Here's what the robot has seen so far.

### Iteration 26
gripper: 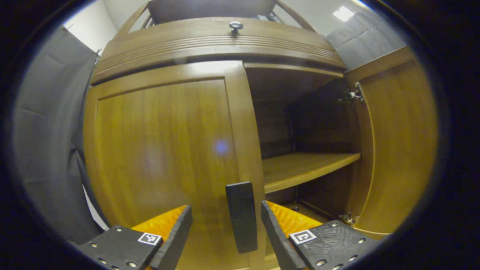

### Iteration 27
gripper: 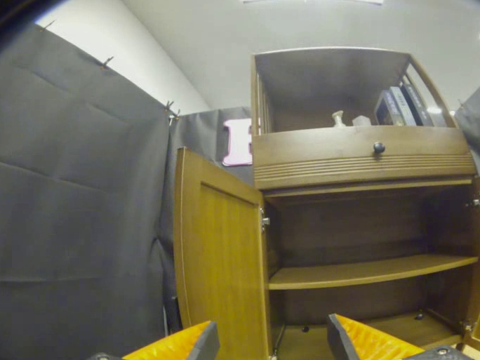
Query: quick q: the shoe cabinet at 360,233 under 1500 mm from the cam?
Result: Yes.
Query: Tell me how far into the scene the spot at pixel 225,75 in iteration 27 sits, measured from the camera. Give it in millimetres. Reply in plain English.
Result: The depth is 2803 mm.
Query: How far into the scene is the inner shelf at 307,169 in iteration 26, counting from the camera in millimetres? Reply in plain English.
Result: Somewhere near 271 mm.
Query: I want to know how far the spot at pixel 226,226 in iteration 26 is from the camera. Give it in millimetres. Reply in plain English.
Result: The camera is 171 mm from the spot at pixel 226,226 in iteration 26.
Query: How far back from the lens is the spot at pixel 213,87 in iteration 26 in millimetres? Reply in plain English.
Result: 184 mm or so.
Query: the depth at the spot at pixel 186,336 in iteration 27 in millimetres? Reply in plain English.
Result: 107 mm or so.
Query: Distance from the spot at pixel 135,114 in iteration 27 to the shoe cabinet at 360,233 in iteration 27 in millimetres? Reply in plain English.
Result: Around 1379 mm, point to point.
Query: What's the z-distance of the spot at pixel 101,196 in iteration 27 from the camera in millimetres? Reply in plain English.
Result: Close to 876 mm.
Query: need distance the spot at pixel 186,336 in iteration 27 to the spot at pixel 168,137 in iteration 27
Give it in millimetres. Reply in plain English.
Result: Just about 1510 mm.
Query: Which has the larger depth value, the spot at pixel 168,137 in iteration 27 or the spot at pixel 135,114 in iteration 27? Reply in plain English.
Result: That's the spot at pixel 168,137 in iteration 27.
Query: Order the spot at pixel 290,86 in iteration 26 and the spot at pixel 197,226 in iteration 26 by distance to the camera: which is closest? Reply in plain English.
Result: The spot at pixel 197,226 in iteration 26 is closer to the camera.
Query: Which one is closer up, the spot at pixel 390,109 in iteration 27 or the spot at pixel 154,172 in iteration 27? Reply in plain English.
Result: The spot at pixel 390,109 in iteration 27 is in front.
